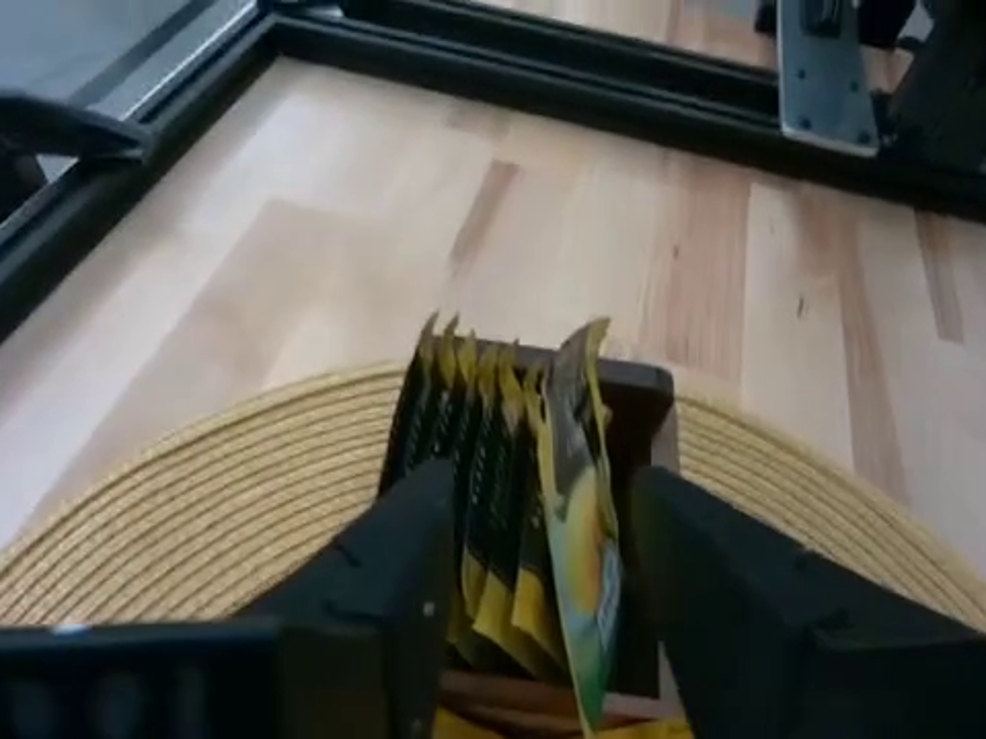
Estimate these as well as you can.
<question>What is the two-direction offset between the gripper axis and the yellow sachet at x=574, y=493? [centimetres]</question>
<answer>right: 0.6 centimeters / down: 1.4 centimeters</answer>
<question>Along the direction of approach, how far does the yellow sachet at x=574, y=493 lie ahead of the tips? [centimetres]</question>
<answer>about 2.3 centimeters</answer>
